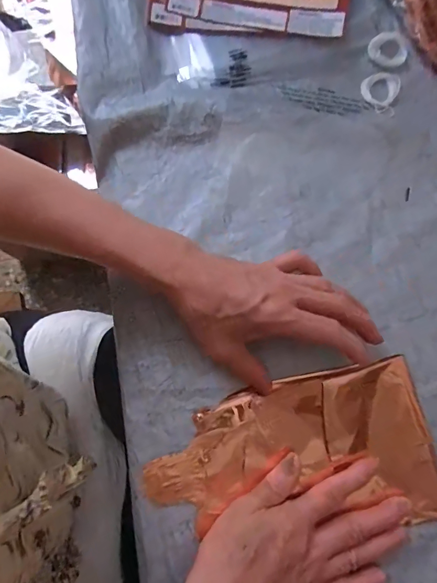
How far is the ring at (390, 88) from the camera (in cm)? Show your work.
Edges: (360, 89), (400, 89)
Actual size ≈ 4.2 cm
Size in the image = 400 − 360 = 40 px
Focal length ≈ 370 px
Depth = focal length × actual size ÷ size in the image = 370 × 4.2 ÷ 40 = 38.9 cm
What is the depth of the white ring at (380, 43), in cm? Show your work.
Edges: (367, 50), (407, 50)
Actual size ≈ 4.3 cm
Size in the image = 407 − 367 = 40 px
Depth = focal length × actual size ÷ size in the image = 370 × 4.3 ÷ 40 = 39.8 cm
